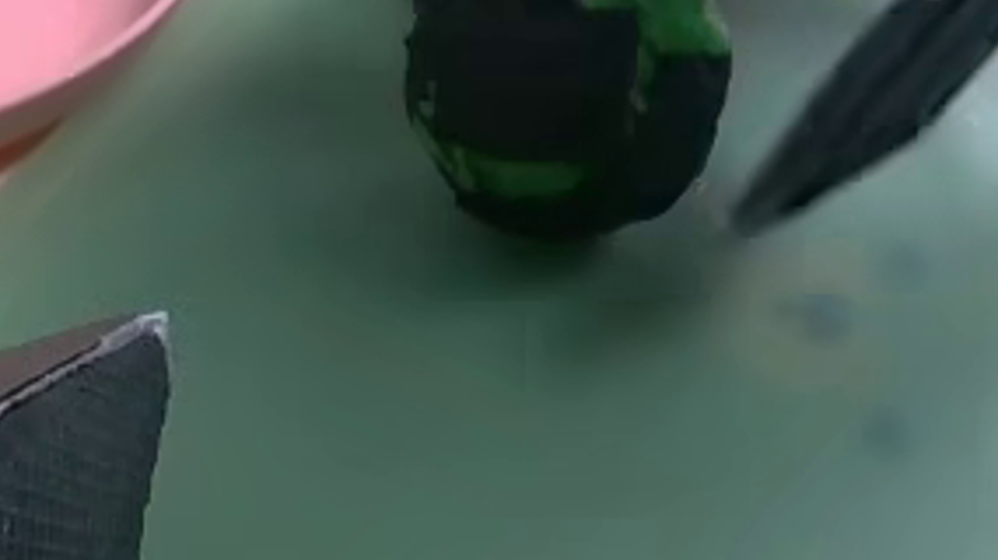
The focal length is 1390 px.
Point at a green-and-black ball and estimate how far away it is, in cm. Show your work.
Location: (569, 43)
Opposite edges: (407, 75), (730, 75)
Span in pixels = 730 - 407 = 323 px
True span ~ 5.7 cm
Depth = focal length * true span / span in pixels = 1390 * 5.7 / 323 = 24.5 cm
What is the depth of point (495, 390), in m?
0.242
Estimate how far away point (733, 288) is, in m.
0.271
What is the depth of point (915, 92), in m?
0.239
